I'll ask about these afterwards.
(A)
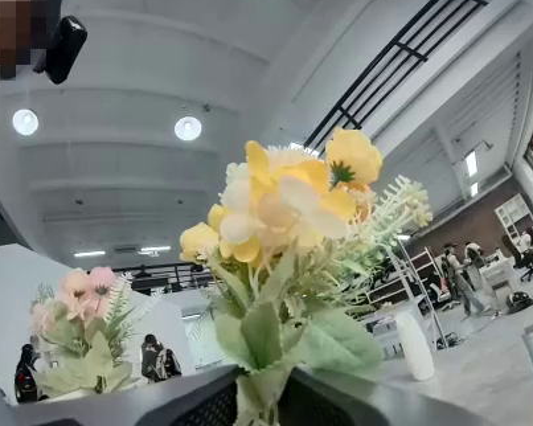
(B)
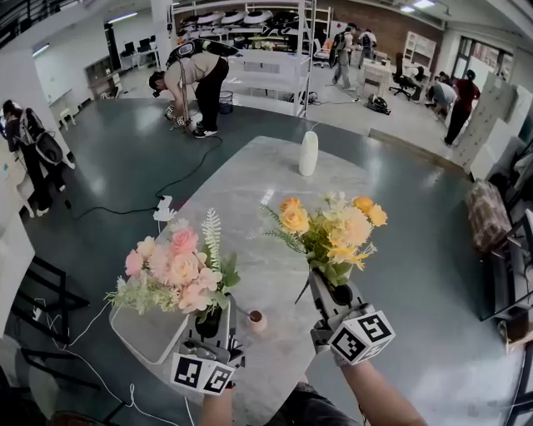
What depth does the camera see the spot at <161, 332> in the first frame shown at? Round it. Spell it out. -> eight feet
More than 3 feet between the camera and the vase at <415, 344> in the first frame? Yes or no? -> no
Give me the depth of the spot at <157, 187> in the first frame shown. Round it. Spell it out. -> seventeen feet
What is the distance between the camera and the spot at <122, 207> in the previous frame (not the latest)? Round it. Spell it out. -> seventeen feet
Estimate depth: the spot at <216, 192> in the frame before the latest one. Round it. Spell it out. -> twenty feet
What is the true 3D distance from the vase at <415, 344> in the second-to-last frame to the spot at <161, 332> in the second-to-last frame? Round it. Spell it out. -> eleven feet
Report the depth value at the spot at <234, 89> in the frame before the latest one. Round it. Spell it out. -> fourteen feet
